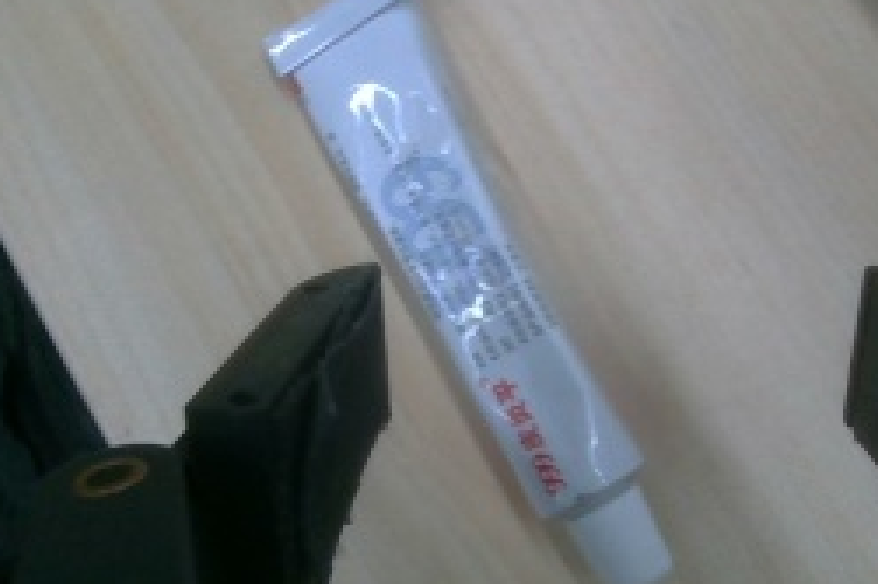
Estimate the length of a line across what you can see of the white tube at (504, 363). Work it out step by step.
Actual size: about 12.2 cm
Endpoints: (336, 1), (605, 581)
Size in the image = sqrt((605 - 336)^2 + (581 - 1)^2) = 639 px
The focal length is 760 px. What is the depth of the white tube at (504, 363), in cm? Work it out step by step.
Depth = focal length * actual size / size in the image = 760 * 12.2 / 639 = 14.5 cm
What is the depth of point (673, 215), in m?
0.157
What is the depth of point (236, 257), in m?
0.152
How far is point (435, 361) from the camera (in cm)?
15.0
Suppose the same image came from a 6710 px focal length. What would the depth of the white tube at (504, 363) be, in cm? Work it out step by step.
Depth = focal length * actual size / size in the image = 6710 * 12.2 / 639 = 128.1 cm
